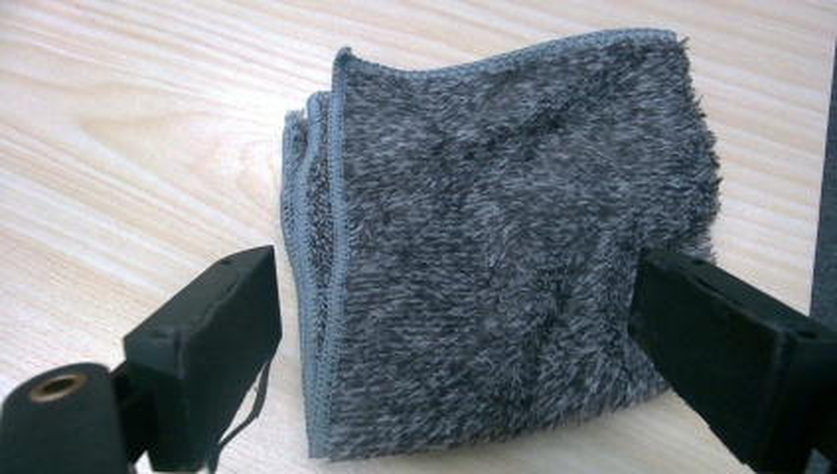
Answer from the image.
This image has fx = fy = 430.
Seen from the camera, the grey towel @ <494, 228> lies at a depth of 0.152 m.
The grey towel @ <494, 228> has a width of 0.148 m.
